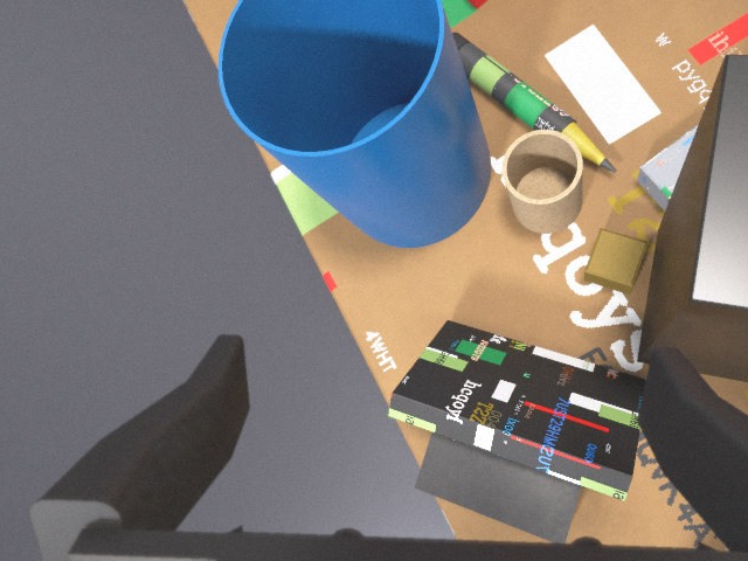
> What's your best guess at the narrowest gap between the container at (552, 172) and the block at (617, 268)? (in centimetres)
1.6
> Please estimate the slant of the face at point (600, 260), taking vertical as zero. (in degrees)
90
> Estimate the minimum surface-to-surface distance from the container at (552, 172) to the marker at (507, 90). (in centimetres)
0.8
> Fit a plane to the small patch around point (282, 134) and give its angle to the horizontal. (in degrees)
90
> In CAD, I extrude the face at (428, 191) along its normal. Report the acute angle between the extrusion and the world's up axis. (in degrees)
90
